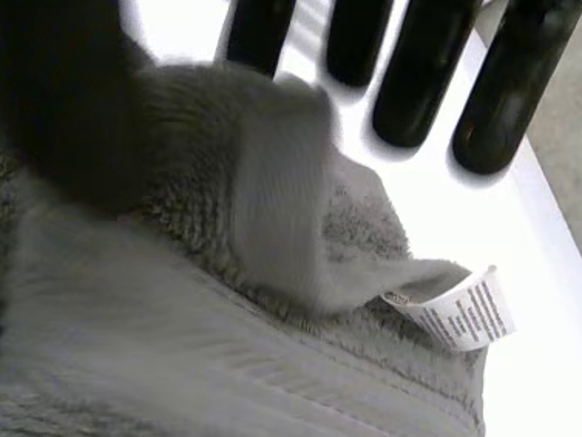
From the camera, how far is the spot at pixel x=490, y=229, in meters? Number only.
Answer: 0.465
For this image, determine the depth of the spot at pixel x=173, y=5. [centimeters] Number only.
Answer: 25.3
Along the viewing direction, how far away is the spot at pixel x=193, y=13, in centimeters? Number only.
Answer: 26.1
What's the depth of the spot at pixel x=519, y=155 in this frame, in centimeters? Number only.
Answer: 65.6
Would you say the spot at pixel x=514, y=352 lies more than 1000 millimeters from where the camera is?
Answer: No.
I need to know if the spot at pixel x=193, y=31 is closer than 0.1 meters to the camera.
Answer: No.
